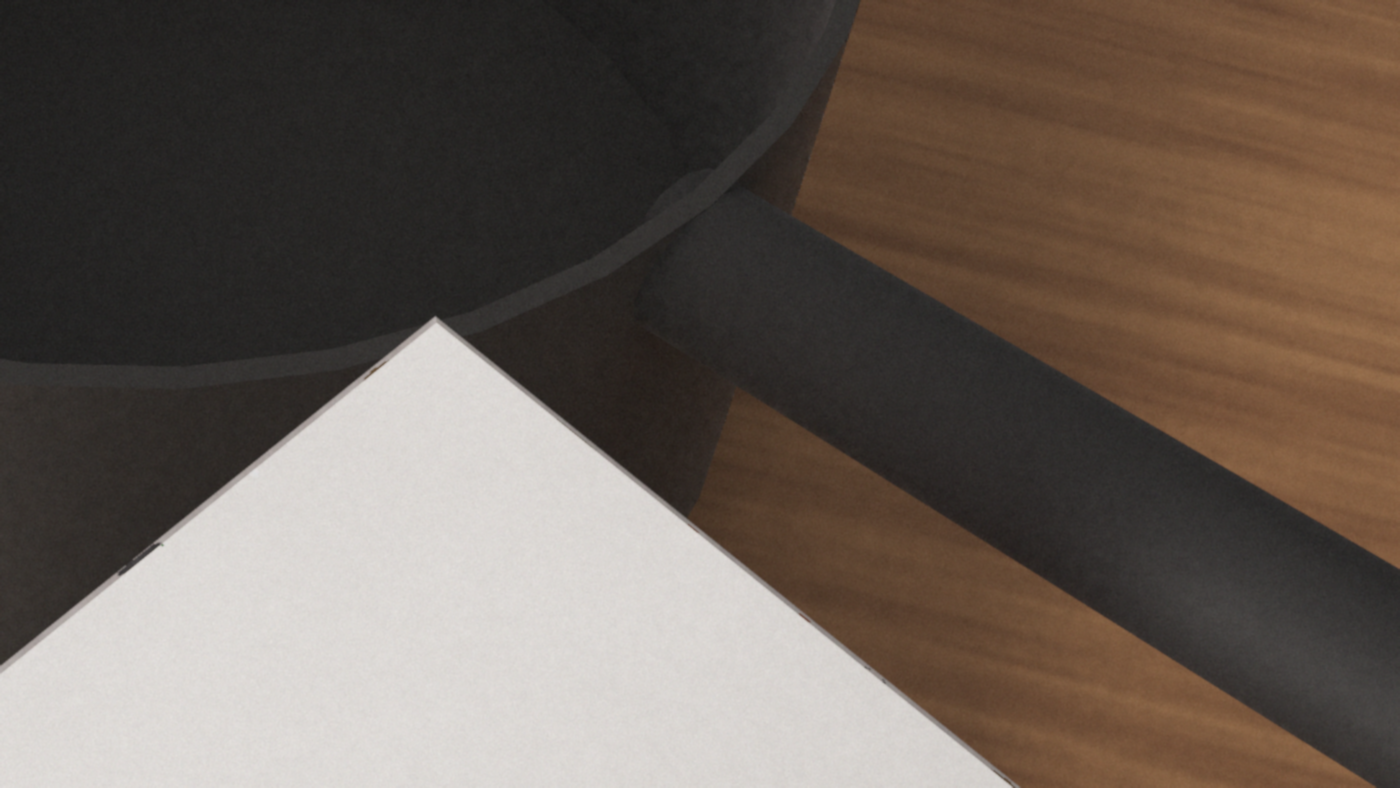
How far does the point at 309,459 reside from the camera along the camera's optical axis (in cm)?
16.1

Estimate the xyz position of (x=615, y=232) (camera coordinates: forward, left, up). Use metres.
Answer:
(0.435, 0.015, 0.029)

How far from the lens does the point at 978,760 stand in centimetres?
15.5

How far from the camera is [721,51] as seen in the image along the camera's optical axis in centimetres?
41.8

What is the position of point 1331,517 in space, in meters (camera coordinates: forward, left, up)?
(0.427, -0.111, -0.022)

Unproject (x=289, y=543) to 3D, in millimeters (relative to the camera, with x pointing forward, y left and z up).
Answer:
(157, 27, -10)

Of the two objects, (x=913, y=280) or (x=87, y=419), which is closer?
(x=87, y=419)

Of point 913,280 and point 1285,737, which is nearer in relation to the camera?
point 1285,737

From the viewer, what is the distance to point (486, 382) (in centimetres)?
16.6

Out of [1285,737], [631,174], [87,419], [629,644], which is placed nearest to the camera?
[629,644]

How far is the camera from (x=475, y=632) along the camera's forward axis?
0.510 ft

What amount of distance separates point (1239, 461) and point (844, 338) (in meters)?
0.167

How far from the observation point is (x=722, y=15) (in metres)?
0.413

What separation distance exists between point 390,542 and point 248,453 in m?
0.132

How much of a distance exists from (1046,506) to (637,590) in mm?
121

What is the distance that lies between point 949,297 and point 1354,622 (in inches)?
7.56

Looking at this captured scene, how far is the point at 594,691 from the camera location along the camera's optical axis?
154 mm

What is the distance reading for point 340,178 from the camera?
0.433 metres

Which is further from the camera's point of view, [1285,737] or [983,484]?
[1285,737]

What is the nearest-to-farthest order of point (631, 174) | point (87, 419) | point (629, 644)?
point (629, 644)
point (87, 419)
point (631, 174)

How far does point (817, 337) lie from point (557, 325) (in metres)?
0.031

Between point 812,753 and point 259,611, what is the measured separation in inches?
1.42

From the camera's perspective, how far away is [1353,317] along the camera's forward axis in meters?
0.454
